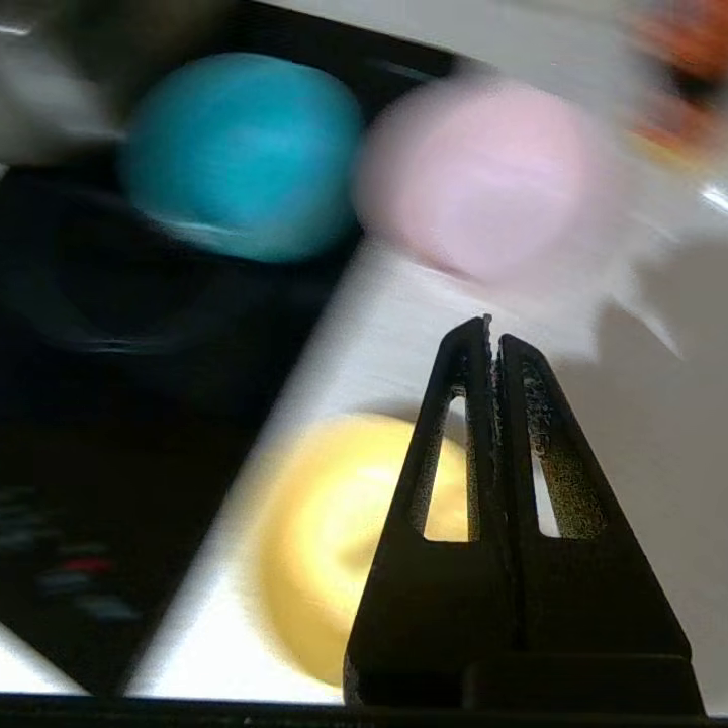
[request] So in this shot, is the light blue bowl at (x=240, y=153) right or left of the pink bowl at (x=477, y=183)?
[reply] left
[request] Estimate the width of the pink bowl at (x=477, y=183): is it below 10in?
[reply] yep
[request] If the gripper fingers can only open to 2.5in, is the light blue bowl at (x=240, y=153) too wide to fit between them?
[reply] yep
